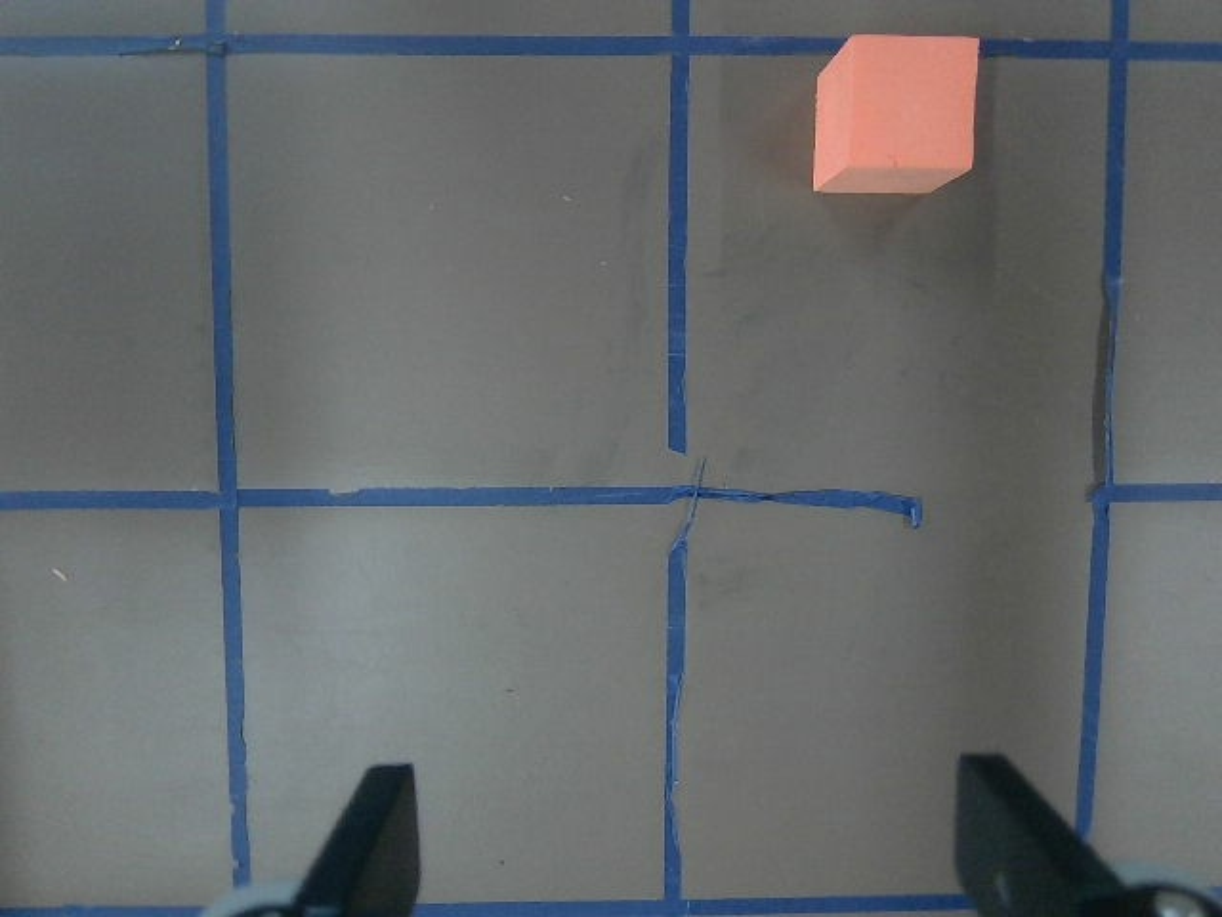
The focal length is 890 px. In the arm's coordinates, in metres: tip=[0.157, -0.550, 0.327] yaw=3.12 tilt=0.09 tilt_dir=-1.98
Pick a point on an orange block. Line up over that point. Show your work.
Orange block: at (898, 94)
Where the gripper would land: (622, 553)
Error right in the picture ~ 0.131 m
Error up in the picture ~ 0.222 m
Picture right, in the arm's axes = (cos(yaw), sin(yaw)) = (cos(3.12), sin(3.12)) = (-1.000, 0.022)
Picture up, in the arm's axes = (-sin(yaw), cos(yaw)) = (-0.022, -1.000)
Move = error right * picture right + error up * picture up = 0.131 * (-1.000, 0.022) + 0.222 * (-0.022, -1.000) = (-0.136, -0.219) m
New position = tip + move = (0.157, -0.550) + (-0.136, -0.219) = (0.021, -0.769) m
Length of the move = sqrt((-0.136)**2 + (-0.219)**2) = 0.258 m
Lined up before the move (within 0.02 m)? 0.258 >= 0.02, so no
